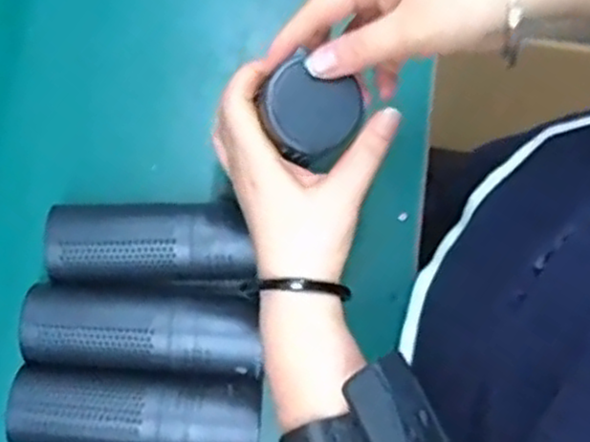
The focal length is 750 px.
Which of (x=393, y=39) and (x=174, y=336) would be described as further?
(x=174, y=336)

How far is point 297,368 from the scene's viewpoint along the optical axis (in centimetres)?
38.4

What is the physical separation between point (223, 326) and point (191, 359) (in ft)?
0.10

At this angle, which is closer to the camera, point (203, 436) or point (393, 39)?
point (393, 39)

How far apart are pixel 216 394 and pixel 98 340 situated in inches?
3.38

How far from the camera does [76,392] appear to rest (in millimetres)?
493

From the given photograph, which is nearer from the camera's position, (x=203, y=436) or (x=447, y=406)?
(x=447, y=406)

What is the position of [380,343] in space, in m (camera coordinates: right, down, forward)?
(0.059, 0.086, 0.543)

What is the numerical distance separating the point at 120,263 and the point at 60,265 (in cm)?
4.0

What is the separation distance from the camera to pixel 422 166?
0.56 metres

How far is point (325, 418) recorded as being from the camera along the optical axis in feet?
1.22

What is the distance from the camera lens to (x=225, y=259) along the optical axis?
1.649 feet

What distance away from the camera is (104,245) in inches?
19.81

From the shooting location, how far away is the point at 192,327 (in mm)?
504

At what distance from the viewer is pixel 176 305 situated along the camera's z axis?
50.8 centimetres

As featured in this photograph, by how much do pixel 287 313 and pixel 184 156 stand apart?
8.27 inches

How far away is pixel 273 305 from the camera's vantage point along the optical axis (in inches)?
15.74

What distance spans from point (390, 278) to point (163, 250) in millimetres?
168

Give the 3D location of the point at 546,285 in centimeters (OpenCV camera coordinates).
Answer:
(11.5, 2.9, 35.3)

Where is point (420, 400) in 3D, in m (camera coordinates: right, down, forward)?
(0.055, 0.079, 0.342)

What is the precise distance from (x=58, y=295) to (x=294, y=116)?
0.721ft
